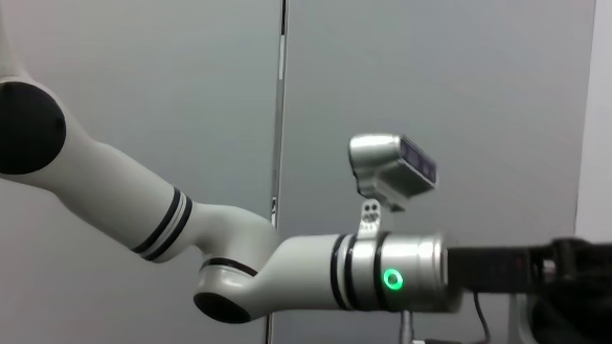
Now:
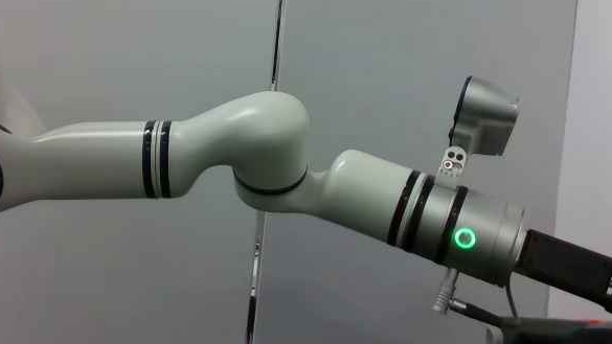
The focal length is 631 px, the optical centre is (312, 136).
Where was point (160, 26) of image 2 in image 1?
out of view
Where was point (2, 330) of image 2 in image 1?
[24, 297]
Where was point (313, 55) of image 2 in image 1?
[322, 7]
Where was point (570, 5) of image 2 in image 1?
out of view
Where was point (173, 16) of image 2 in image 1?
out of view
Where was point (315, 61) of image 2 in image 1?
[325, 13]
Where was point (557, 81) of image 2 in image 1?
[580, 22]
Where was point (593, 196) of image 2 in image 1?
out of view
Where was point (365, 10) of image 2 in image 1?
out of view
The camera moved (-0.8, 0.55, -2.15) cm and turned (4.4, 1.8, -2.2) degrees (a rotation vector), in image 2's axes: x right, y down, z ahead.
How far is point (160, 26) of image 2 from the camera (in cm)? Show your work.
Match in image 1: out of view, so can't triangulate
Depth by eye ≈ 75.6 cm
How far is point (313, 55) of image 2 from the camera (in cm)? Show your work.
Match in image 1: (322, 7)
Lens distortion: small
Without the rotation = (322, 7) rotated by (-4.4, -1.8, 2.2) degrees = (306, 57)
Shift in x = 306 − 313 = -7 px, too small to triangulate
Depth by eye ≈ 78.3 cm
